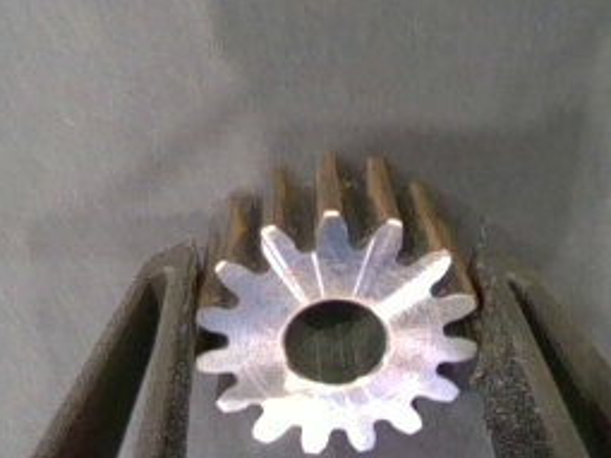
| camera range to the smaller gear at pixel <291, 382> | 12.1 centimeters |
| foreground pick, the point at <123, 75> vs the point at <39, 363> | the point at <123, 75> |
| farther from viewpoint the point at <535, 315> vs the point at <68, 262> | the point at <68, 262> |
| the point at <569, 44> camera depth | 12.3 centimeters |
